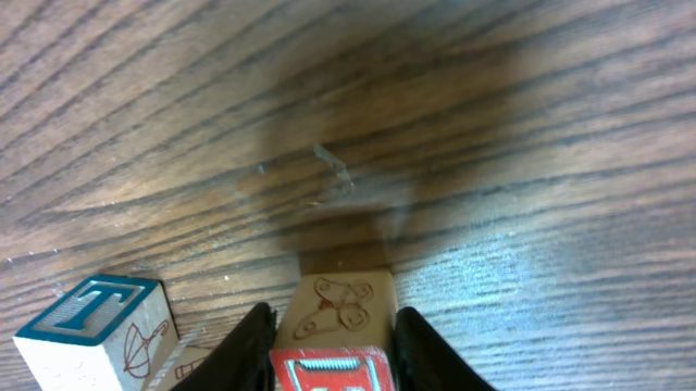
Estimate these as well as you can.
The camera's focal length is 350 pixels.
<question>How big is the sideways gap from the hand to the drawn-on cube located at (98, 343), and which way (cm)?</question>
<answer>7.1 to the left</answer>
